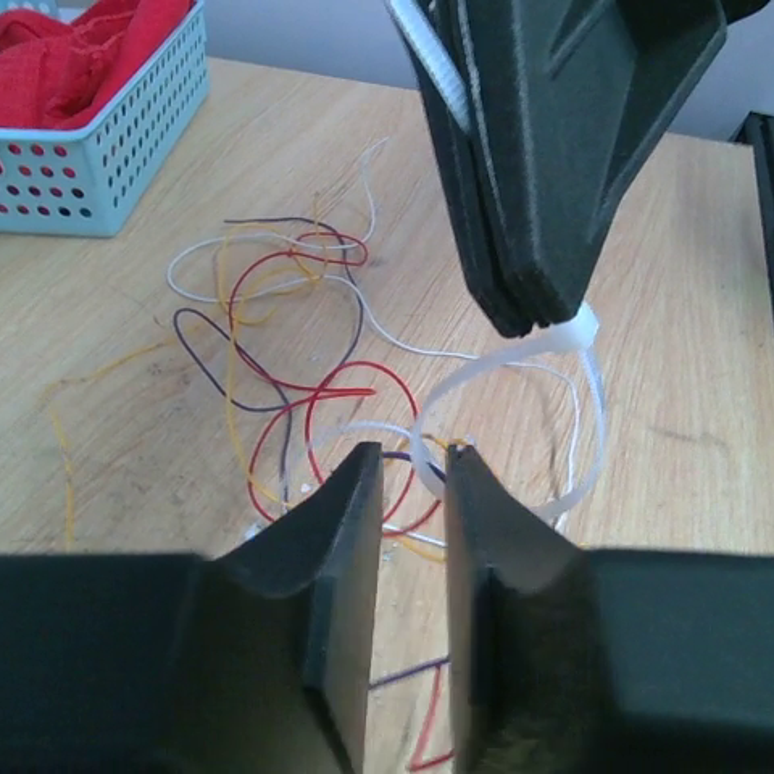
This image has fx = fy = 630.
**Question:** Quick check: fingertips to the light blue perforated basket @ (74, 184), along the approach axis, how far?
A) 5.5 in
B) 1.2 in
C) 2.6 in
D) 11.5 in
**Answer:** D) 11.5 in

